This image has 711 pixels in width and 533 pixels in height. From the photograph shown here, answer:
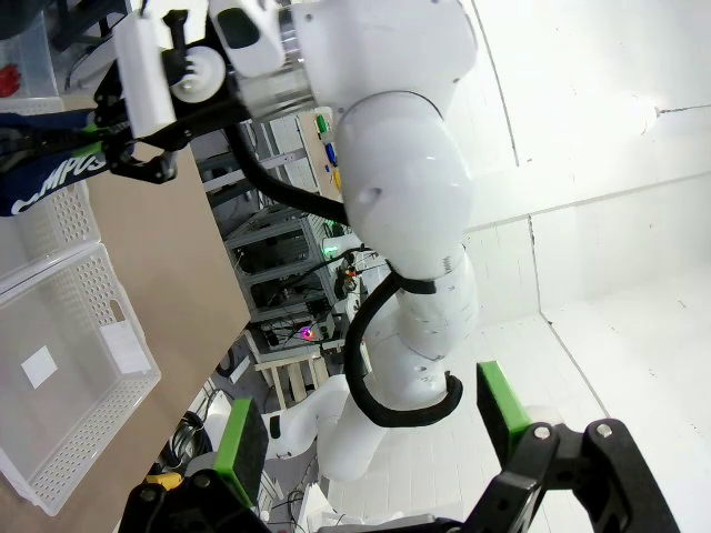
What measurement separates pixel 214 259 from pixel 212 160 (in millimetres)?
1945

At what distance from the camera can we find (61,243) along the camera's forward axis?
0.458 metres

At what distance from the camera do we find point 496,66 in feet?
11.738

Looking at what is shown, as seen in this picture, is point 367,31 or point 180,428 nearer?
point 367,31

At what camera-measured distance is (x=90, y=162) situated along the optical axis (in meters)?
0.314

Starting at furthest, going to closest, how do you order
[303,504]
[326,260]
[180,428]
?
[326,260], [303,504], [180,428]

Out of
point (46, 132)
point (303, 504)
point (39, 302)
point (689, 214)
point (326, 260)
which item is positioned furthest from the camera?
point (689, 214)

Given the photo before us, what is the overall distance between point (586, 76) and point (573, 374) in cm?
307.5

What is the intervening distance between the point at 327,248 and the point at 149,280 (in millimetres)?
1844

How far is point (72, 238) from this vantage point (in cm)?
46.0

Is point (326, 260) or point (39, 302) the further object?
point (326, 260)

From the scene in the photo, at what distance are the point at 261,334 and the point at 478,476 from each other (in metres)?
1.967

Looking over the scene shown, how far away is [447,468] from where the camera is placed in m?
2.936

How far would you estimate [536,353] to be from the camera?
13.017 ft

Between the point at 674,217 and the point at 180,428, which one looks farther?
the point at 674,217

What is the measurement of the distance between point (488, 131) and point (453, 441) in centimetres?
303.3

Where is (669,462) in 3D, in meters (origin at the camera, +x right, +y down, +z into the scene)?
(2.283, 1.385, 2.060)

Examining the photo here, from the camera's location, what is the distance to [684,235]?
151.24 inches

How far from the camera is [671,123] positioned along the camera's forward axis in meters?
3.373

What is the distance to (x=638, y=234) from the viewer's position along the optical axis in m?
3.980

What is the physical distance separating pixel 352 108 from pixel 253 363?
106.85 inches

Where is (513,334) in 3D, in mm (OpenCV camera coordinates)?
(1835, 723, 4445)

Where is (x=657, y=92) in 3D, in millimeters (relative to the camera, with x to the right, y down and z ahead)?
(3348, -2009, 3271)
